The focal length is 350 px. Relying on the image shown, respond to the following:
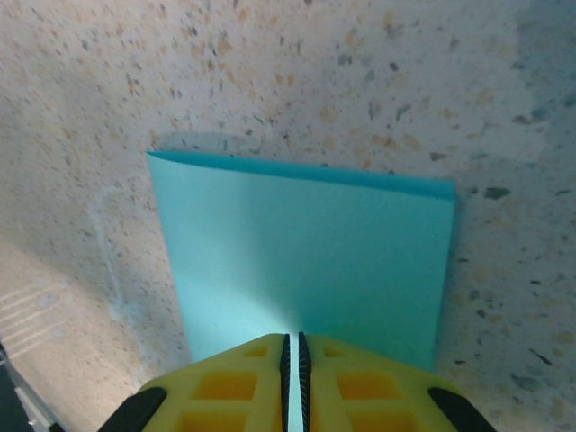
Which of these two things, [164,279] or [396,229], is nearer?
[396,229]

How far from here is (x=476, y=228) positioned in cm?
6.5

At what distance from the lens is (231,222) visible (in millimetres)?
104

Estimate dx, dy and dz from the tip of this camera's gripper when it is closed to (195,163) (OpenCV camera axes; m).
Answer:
(-0.029, -0.051, 0.013)

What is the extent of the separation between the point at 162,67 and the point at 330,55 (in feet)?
0.19

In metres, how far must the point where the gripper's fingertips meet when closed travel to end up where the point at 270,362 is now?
0.02

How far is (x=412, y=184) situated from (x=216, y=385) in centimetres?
5.6

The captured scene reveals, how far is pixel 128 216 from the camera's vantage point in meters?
0.15

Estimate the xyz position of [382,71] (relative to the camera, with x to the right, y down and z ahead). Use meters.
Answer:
(0.018, -0.028, 0.066)

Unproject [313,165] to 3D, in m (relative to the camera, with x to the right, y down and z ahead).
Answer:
(0.006, -0.013, 0.082)

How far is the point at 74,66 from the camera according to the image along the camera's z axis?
5.26 inches

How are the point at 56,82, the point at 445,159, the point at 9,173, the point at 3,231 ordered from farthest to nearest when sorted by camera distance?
the point at 3,231
the point at 9,173
the point at 56,82
the point at 445,159

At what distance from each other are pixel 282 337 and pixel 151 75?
86mm

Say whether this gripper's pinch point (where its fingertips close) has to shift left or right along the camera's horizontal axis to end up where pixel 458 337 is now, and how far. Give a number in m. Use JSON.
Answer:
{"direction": "right", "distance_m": 0.035}

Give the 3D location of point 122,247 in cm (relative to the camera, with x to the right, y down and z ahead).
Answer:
(-7.6, 1.3, 16.1)

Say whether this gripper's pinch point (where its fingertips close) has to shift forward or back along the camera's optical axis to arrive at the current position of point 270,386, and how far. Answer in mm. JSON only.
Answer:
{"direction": "back", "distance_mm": 30}

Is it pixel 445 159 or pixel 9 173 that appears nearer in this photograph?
pixel 445 159

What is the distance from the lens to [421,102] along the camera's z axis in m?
0.06

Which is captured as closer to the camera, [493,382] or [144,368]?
[493,382]

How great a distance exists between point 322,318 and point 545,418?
5.1cm

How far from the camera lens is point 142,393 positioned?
61 millimetres

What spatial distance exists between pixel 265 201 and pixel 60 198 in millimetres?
152

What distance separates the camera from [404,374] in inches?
2.62

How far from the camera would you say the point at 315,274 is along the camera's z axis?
9.1 cm

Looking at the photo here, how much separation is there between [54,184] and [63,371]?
0.24 m

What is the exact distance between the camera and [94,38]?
119mm

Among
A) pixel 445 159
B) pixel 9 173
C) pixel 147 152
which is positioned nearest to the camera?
pixel 445 159
